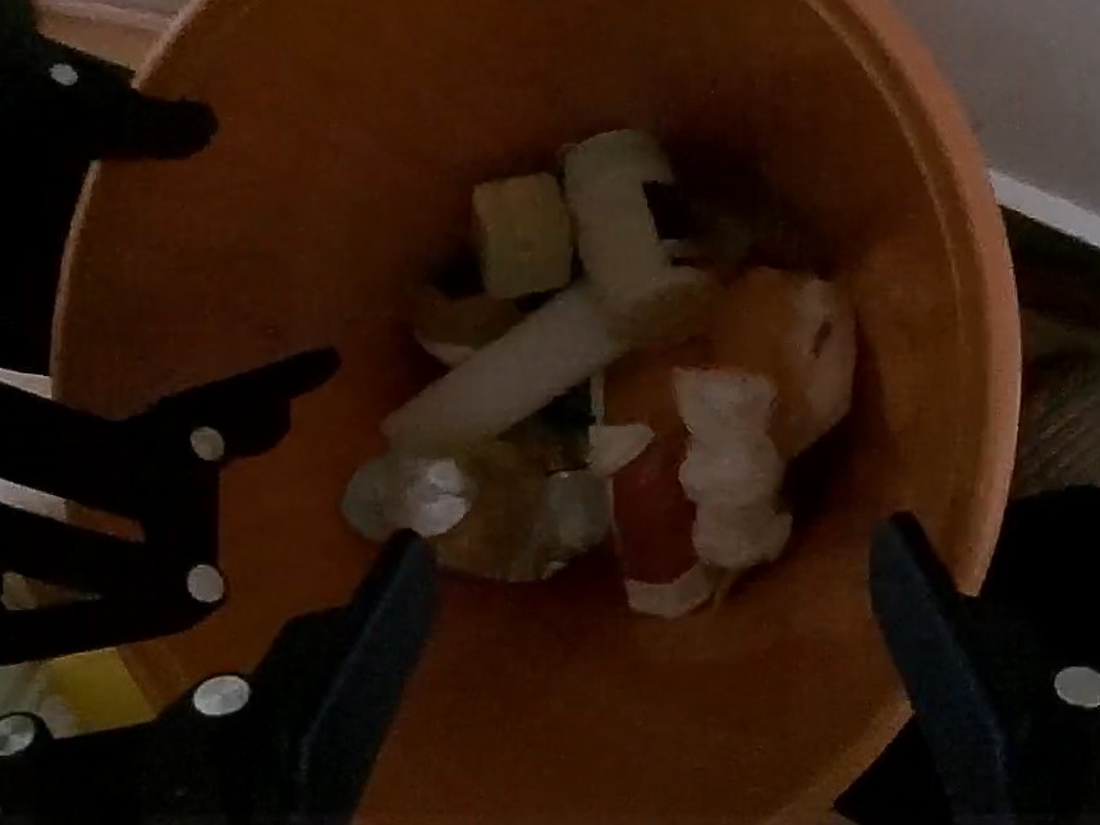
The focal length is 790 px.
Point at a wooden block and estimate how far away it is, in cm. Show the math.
Pixel: (525, 233)
Edge pixels: (514, 176), (535, 296)
Apparent span = √((535 - 514)² + (296 - 176)²) = 122 px
True span ≈ 4.7 cm
Distance = focal length × true span / apparent span = 790 × 4.7 / 122 = 30.4 cm
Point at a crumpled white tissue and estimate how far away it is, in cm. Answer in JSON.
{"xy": [737, 464], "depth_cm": 28.1}
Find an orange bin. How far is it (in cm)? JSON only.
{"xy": [519, 733], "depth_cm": 22.2}
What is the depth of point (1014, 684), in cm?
7.8
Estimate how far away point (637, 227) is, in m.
0.292
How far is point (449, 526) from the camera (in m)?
0.273
